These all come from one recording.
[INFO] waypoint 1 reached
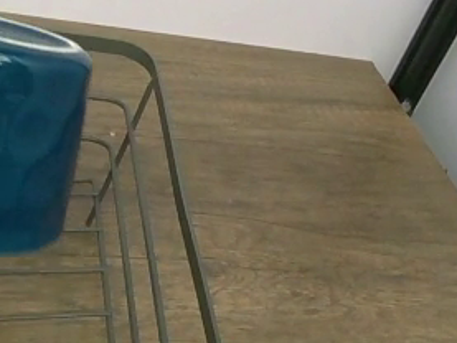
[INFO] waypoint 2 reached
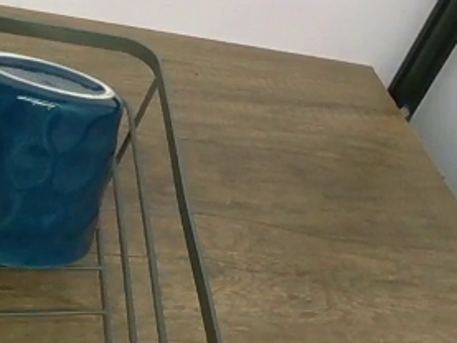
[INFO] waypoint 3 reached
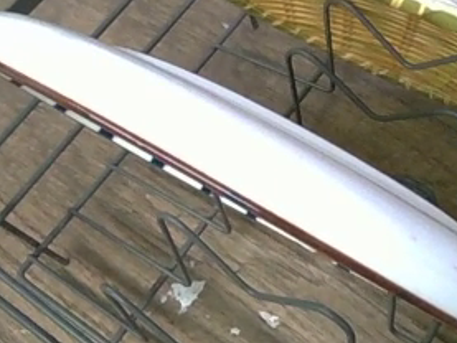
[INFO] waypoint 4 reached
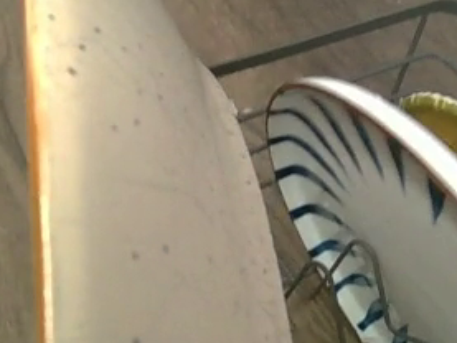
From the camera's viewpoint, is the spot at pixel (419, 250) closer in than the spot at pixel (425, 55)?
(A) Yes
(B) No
A
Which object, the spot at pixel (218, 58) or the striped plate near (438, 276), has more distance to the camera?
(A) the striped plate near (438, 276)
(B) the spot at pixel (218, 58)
B
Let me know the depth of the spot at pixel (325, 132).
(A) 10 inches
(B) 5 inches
A
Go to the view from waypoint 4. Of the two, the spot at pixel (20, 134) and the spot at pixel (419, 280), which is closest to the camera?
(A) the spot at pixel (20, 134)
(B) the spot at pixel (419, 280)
B
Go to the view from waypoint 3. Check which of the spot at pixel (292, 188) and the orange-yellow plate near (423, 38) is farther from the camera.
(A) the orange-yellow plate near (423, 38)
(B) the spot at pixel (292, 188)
A
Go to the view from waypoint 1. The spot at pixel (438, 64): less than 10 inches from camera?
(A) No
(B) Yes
A
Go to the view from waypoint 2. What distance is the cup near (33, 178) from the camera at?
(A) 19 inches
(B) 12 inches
B
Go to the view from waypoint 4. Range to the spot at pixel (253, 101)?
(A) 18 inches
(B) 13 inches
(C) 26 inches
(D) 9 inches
A
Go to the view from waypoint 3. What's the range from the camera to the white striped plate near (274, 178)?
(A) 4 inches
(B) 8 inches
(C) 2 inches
A
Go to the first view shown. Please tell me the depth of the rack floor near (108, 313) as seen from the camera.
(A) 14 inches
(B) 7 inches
A
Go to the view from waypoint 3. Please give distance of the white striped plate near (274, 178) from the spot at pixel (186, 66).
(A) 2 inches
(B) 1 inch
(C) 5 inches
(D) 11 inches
D
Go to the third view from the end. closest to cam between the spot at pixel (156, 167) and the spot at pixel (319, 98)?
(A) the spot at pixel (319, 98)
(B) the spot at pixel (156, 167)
B
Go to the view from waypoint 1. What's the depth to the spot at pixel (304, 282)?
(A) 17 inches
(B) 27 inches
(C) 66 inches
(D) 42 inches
A
